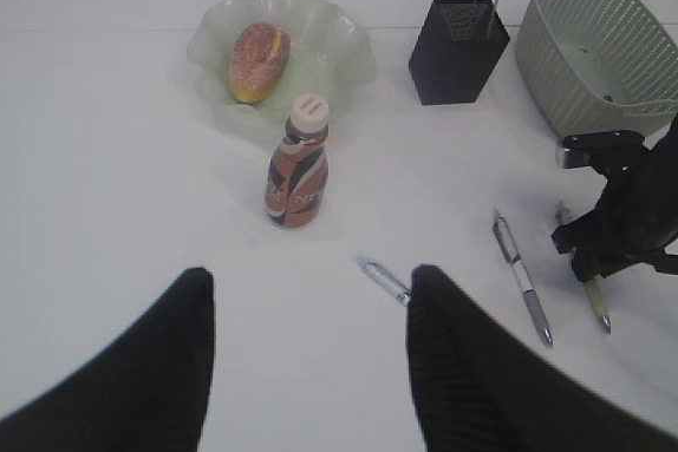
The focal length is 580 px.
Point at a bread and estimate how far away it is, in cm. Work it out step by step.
Pixel: (261, 47)
Opposite edges: (241, 102), (272, 25)
Size in pixels = sqrt((272 - 241)**2 + (102 - 25)**2) = 83 px
Real size ~ 9.8 cm
Depth = focal length * real size / size in pixels = 580 * 9.8 / 83 = 68.5 cm
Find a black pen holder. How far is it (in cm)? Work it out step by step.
Pixel: (463, 38)
Opposite edges: (420, 37), (493, 66)
Size in pixels = sqrt((493 - 420)**2 + (66 - 37)**2) = 79 px
Real size ~ 9.2 cm
Depth = focal length * real size / size in pixels = 580 * 9.2 / 79 = 67.5 cm
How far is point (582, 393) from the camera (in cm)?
7.6
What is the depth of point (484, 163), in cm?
67.6
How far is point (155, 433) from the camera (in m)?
0.078
